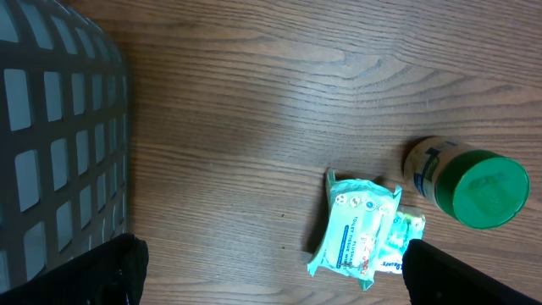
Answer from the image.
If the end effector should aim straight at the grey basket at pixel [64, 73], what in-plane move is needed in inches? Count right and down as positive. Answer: (-4.1, -1.9)
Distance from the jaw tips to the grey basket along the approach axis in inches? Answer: 2.8
